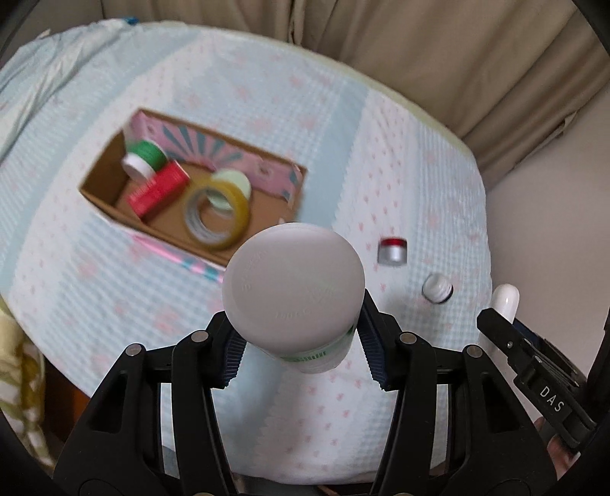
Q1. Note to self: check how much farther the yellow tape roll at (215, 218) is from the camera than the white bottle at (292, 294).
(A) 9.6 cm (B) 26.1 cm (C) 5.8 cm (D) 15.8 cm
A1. (B)

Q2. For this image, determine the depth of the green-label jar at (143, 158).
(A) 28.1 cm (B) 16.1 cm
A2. (A)

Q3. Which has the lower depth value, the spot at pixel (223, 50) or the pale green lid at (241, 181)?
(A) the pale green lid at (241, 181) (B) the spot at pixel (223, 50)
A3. (A)

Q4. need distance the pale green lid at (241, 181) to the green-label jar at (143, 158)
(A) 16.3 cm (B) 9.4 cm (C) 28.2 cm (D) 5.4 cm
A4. (A)

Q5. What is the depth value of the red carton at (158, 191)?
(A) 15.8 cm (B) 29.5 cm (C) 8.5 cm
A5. (B)

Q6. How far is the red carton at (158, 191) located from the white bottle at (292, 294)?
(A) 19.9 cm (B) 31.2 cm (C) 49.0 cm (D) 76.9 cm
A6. (B)

